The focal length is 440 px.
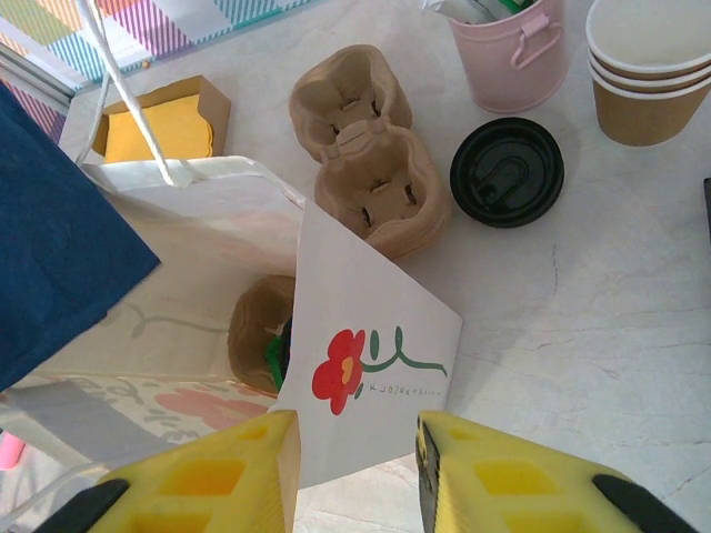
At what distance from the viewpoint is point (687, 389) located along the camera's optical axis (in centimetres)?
30.4

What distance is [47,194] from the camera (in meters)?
0.208

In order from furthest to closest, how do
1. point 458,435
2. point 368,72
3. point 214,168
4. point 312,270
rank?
point 368,72 > point 214,168 > point 312,270 > point 458,435

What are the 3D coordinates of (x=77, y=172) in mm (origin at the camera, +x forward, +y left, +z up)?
(211, 133, 46)

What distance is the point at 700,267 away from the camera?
1.053 ft

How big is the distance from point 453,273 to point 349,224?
0.107 meters

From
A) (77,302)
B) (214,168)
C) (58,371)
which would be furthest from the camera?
(58,371)

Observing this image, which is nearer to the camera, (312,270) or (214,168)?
(312,270)

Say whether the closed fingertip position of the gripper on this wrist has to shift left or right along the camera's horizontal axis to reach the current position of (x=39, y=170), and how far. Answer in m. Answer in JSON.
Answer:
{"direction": "left", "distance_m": 0.148}

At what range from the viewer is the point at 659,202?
13.58 inches

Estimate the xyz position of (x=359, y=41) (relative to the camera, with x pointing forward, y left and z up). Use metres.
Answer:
(0.540, -0.011, 0.282)

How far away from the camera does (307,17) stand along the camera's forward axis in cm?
59.8

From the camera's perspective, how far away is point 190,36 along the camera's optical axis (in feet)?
2.325

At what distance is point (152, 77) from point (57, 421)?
66.9 centimetres

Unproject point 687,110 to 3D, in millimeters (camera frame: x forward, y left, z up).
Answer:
(305, -237, 111)

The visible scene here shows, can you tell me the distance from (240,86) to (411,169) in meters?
0.370

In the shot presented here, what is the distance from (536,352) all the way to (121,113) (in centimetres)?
64.7

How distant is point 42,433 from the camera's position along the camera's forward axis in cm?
21.3

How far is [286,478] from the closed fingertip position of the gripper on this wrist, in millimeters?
20

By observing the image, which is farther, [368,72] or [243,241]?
[368,72]

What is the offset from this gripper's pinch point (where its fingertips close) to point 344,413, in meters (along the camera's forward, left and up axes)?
(0.113, 0.004, -0.034)

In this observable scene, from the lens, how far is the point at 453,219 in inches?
16.43

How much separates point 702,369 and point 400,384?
0.221 m

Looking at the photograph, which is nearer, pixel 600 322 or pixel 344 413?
pixel 344 413

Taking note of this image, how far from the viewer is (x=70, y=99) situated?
0.869 metres

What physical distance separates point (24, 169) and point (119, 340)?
171mm

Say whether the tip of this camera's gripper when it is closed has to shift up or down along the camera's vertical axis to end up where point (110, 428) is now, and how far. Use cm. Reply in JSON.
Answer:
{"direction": "down", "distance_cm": 4.9}
